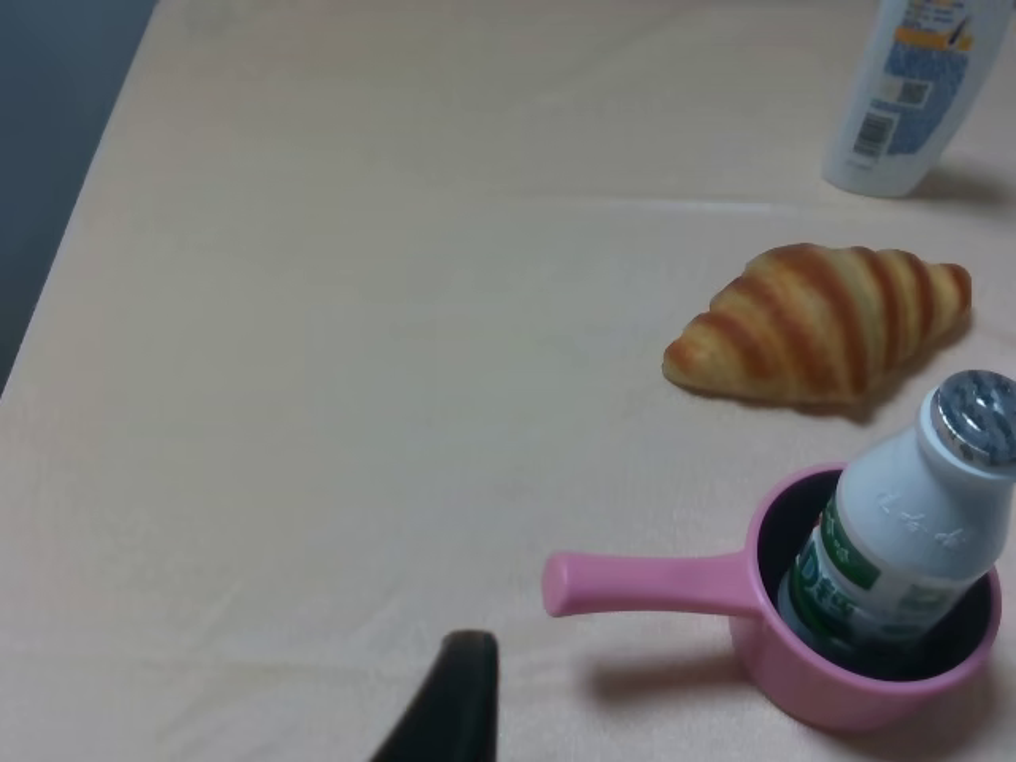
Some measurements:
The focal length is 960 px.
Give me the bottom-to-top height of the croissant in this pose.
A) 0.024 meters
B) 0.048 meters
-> B
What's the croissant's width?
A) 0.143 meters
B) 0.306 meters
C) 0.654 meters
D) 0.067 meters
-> D
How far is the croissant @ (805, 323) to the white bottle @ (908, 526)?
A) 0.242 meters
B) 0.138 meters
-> B
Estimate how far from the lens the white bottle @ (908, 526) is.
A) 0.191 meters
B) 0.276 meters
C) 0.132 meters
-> B
